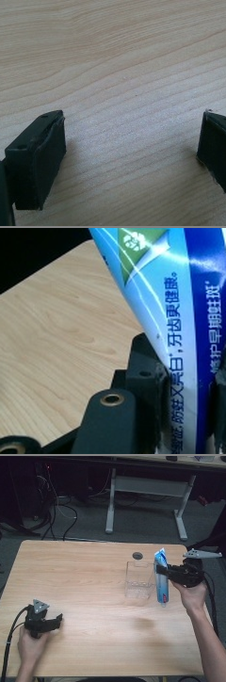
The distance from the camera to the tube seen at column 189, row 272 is 8 cm.
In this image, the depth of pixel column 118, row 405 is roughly 7 cm.
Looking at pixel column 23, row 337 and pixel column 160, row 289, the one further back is pixel column 23, row 337.
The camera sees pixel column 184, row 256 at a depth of 8 cm.
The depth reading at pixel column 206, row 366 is 8 cm.
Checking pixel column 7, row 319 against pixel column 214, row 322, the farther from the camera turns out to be pixel column 7, row 319.
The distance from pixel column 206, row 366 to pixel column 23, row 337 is 46 cm.
